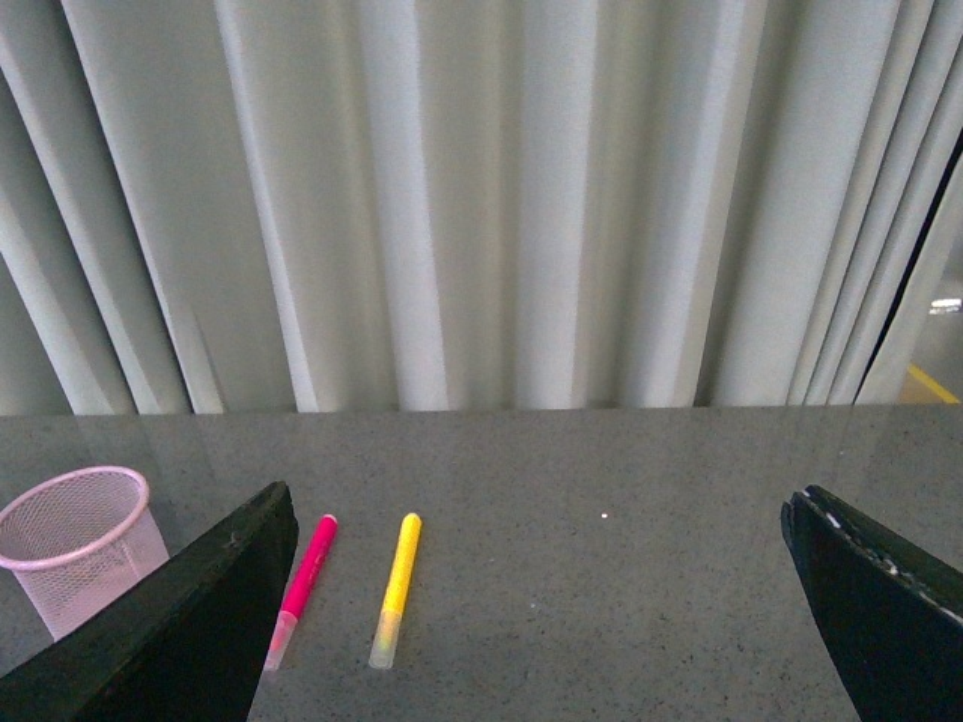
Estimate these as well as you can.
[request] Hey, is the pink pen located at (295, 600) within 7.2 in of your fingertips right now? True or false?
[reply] False
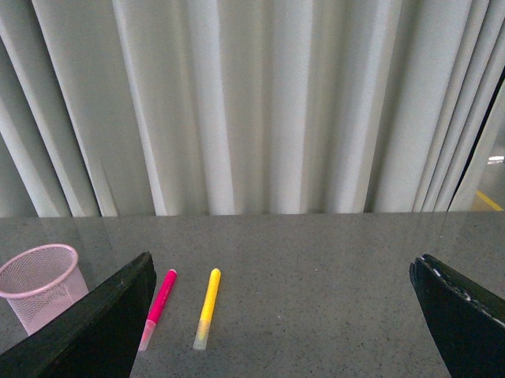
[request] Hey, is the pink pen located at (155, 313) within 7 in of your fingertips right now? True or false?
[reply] False
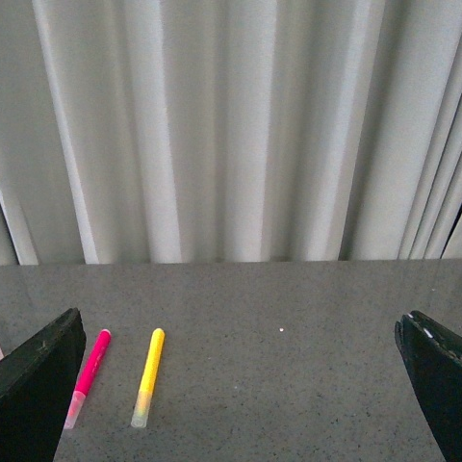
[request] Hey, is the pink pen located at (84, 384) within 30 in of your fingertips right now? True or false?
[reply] True
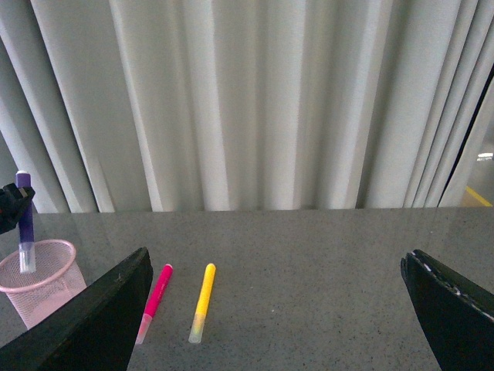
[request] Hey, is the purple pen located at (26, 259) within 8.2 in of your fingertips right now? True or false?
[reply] False
